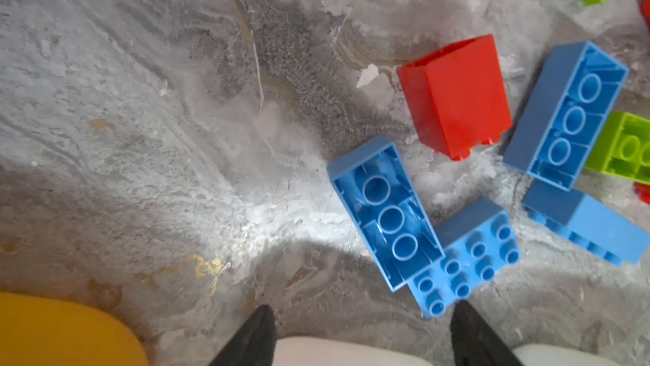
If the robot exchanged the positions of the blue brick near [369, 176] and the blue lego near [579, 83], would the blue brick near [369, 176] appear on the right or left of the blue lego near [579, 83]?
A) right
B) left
A
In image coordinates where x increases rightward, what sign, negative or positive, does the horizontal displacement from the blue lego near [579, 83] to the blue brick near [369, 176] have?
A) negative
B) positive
A
